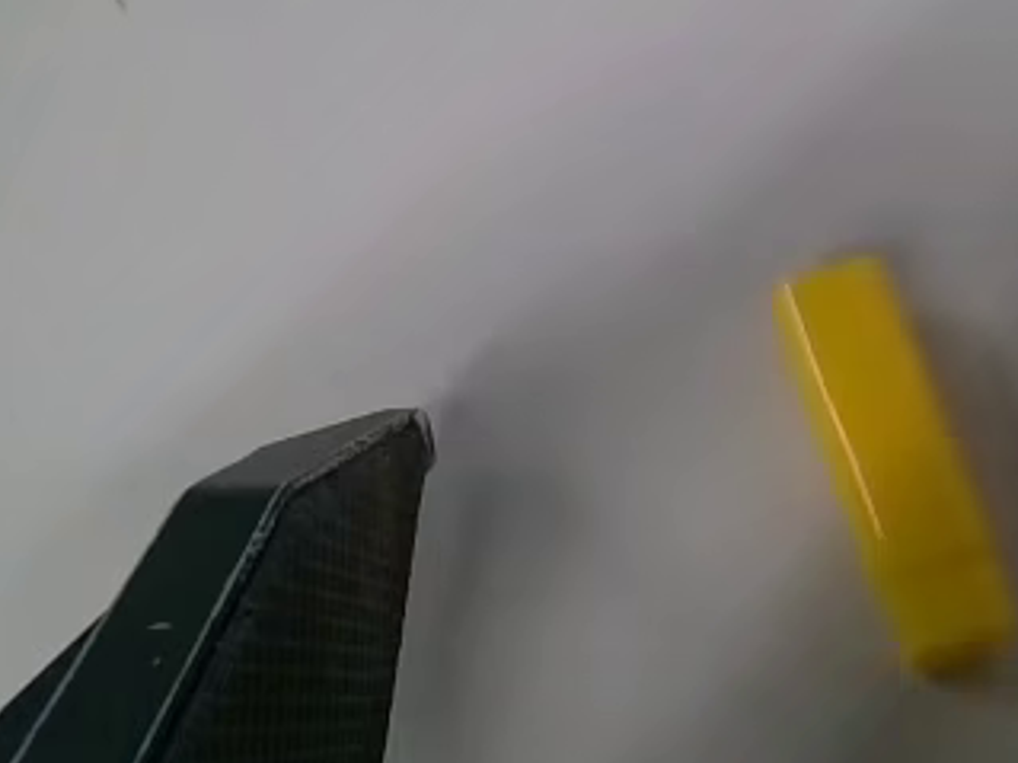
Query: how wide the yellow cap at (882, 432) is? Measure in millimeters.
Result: 10 mm.
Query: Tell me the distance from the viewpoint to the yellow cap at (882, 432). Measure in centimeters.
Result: 10.4 cm.
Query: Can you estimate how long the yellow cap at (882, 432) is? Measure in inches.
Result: 1.4 in.
